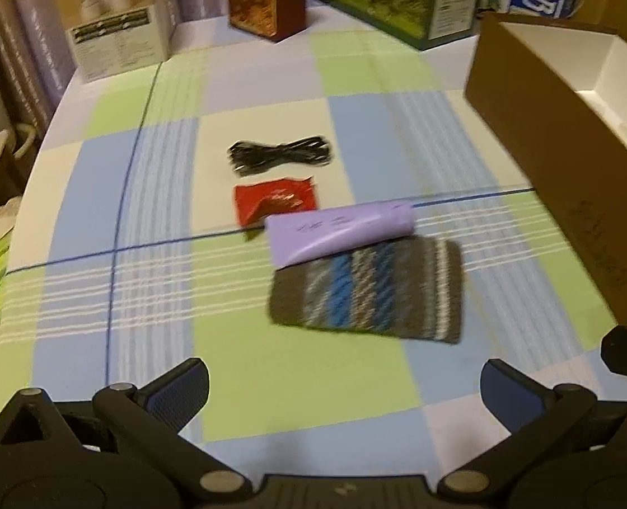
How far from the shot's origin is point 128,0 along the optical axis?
0.419 meters

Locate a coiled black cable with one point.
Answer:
[278,155]

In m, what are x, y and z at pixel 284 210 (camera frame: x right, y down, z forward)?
(-0.024, -0.035, 0.333)

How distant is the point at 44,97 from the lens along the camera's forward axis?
4.150 ft

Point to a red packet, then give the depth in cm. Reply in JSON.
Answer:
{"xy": [275, 198], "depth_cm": 33.1}

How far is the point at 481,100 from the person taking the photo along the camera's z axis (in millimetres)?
422

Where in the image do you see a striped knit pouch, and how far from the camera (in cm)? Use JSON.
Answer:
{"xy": [368, 292], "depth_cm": 29.0}

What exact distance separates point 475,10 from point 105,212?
0.566 meters

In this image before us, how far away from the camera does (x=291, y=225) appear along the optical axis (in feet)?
1.017

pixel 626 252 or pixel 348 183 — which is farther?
pixel 348 183

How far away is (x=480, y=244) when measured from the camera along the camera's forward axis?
336 mm

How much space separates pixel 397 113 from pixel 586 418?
41.2 centimetres

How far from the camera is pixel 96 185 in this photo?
1.252ft

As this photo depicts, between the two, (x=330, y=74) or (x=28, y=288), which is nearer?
(x=28, y=288)

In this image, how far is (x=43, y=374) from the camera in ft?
0.889

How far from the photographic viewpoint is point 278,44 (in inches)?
20.86

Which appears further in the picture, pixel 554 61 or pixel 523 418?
pixel 554 61

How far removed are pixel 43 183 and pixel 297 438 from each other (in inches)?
14.68

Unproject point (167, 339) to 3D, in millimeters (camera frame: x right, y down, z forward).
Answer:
(-109, 62, 292)

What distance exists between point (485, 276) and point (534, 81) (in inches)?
7.46

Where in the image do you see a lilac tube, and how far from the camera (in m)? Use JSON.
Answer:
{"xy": [340, 234], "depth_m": 0.302}
